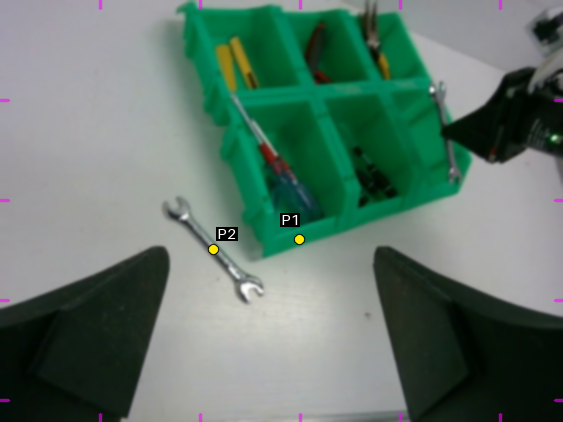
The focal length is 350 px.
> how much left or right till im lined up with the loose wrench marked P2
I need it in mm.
77 mm to the left
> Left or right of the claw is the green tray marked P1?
Right
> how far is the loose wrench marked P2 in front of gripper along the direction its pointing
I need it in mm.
Around 144 mm
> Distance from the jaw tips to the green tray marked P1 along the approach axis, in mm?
Around 160 mm
